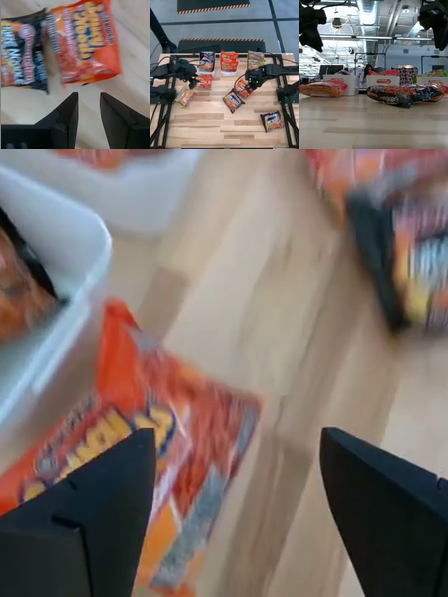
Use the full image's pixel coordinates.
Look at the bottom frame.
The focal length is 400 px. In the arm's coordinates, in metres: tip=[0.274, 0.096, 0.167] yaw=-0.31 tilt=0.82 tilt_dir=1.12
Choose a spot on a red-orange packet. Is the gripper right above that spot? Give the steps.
Red-orange packet: pixel (189, 425)
Spot straight below the gripper: (189, 510)
Offset right in the picture ≈ -0.001 m
Offset up in the picture ≈ 0.046 m
Picture right, in the arm's axes = (cos(yaw), sin(yaw)) = (cos(-0.31), sin(-0.31)) = (0.952, -0.305)
Picture up, in the arm's axes = (-sin(yaw), cos(yaw)) = (0.305, 0.952)
Move = offset right · picture right + offset up · picture up = -0.001 · (0.952, -0.305) + 0.046 · (0.305, 0.952) = (0.013, 0.044) m
Goal = tip + move = (0.274, 0.096) + (0.013, 0.044) = (0.287, 0.140) m
Distance to move = √(0.013² + 0.044²) = 0.046 m
Lined up (within 0.02 m)? 0.046 ≥ 0.02, so no
